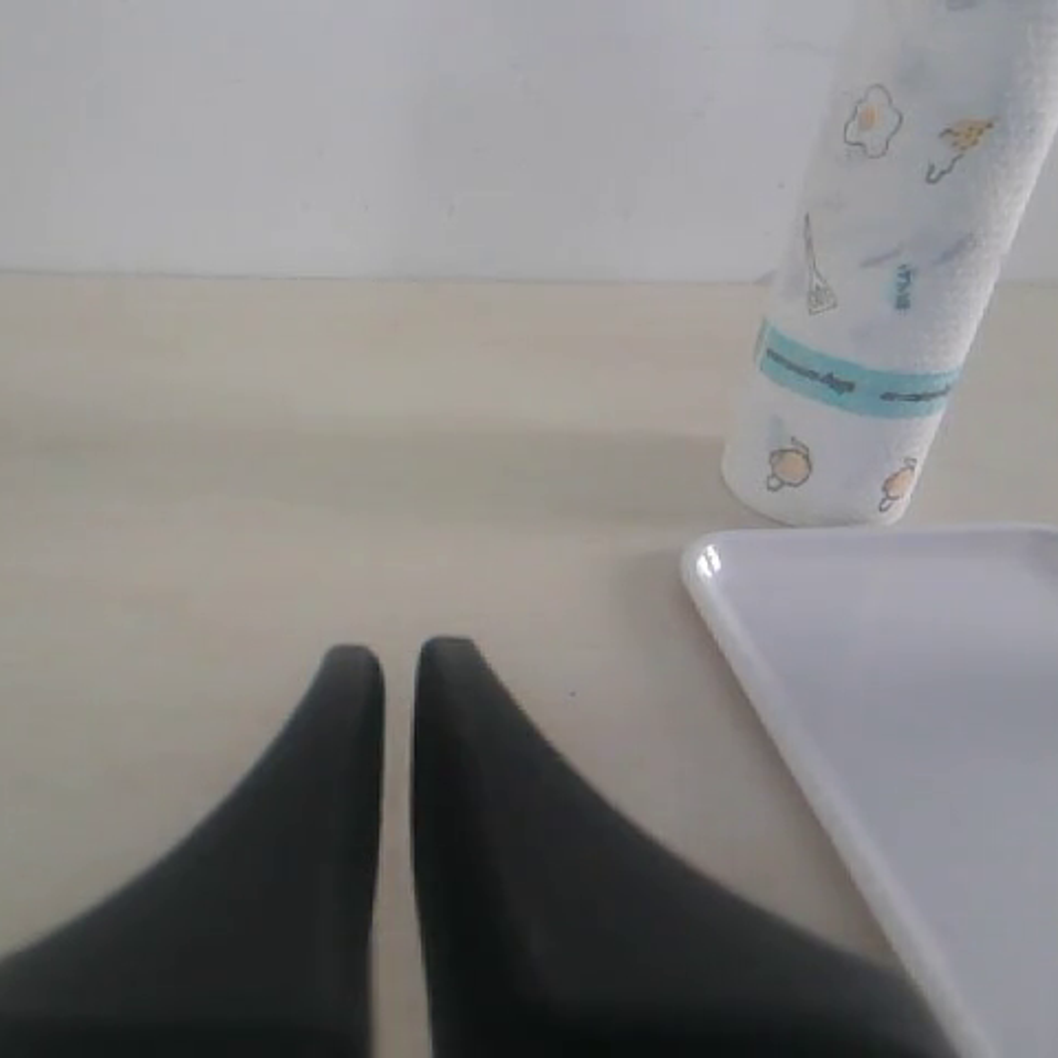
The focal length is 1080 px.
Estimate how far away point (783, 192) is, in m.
0.68
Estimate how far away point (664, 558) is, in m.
0.44
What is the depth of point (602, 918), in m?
0.07
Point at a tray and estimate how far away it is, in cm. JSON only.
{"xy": [931, 750], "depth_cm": 35.4}
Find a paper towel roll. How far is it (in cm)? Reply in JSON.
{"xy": [889, 287], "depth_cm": 41.8}
